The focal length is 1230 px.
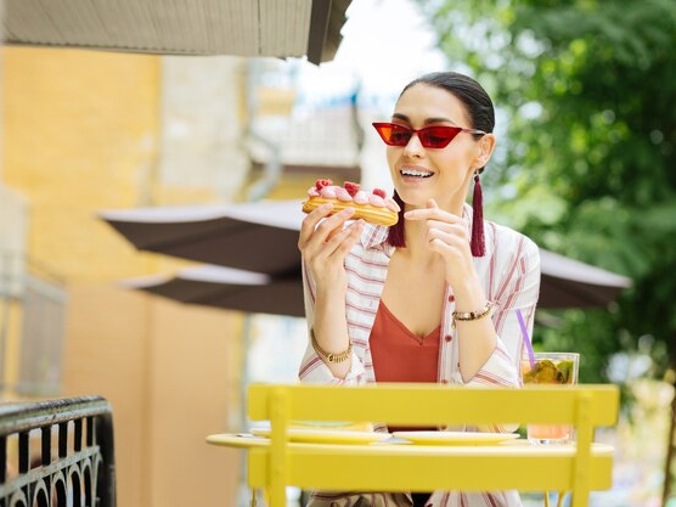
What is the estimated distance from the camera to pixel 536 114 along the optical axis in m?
9.75

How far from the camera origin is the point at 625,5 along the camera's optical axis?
8.78 metres

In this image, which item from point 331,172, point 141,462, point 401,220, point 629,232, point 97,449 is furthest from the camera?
point 331,172

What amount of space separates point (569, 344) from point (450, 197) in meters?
6.48

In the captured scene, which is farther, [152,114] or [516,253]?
[152,114]

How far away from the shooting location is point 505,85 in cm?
977

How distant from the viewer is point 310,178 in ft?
45.9

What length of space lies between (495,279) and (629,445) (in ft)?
30.0

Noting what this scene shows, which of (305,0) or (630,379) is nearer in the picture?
(305,0)

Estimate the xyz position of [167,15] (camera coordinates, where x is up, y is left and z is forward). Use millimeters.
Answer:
(594, 426, 3062)

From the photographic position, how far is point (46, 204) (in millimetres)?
11274

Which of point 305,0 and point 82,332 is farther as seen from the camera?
point 82,332

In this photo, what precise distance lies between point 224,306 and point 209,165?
2.75 m

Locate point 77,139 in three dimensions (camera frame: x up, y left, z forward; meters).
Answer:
(1.06, 2.41, 11.34)

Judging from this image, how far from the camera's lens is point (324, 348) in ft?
9.43

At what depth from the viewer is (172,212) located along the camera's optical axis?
6861 millimetres

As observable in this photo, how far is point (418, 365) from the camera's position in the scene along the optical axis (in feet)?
10.3

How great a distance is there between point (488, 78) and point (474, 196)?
6.56 metres

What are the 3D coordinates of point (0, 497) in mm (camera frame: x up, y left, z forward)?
(-358, 494, 1794)

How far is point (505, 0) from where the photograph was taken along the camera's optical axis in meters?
9.88

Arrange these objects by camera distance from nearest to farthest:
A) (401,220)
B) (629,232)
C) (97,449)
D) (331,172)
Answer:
(97,449), (401,220), (629,232), (331,172)

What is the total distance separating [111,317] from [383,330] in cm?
833

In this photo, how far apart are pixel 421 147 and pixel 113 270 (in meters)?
8.38
